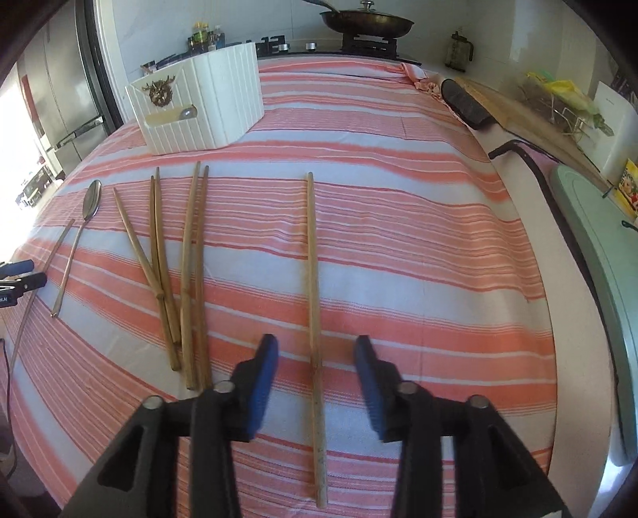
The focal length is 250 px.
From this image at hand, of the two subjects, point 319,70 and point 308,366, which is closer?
point 308,366

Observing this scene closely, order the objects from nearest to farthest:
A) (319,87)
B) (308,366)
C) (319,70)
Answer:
1. (308,366)
2. (319,87)
3. (319,70)

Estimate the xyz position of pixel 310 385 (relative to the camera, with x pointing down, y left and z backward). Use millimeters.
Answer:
(56, 2, -116)

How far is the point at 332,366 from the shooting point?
121 mm

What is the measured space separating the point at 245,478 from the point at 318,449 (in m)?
0.042

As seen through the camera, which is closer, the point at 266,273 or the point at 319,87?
the point at 266,273

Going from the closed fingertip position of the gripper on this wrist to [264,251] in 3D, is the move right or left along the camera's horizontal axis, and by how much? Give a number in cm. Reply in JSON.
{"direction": "left", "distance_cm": 3.5}

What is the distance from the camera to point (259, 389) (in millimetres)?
77

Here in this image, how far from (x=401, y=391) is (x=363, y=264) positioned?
0.307ft

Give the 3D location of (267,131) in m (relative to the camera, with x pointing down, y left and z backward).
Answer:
(-0.182, 0.059, -0.267)

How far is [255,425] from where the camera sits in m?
0.066

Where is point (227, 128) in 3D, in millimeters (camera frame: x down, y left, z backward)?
(-175, 103, -239)

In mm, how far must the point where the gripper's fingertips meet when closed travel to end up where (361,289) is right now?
42

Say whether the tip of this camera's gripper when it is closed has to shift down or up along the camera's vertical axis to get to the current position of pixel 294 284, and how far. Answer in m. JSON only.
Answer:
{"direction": "up", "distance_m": 0.031}

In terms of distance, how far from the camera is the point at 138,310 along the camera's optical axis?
0.140 meters

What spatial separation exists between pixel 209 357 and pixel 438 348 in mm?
129

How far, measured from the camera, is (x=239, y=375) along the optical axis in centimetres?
8.1

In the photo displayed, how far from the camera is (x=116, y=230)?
186mm

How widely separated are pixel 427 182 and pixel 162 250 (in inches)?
9.24

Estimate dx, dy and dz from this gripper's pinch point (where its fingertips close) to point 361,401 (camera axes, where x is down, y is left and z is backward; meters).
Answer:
(0.027, -0.022, 0.020)

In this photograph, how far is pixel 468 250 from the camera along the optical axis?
155 mm

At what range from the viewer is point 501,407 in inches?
3.63

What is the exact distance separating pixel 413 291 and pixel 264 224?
114mm

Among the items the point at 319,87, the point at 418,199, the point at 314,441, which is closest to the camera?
the point at 314,441

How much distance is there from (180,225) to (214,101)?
0.150m

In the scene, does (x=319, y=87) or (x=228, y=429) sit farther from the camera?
(x=319, y=87)

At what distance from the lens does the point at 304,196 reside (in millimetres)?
192
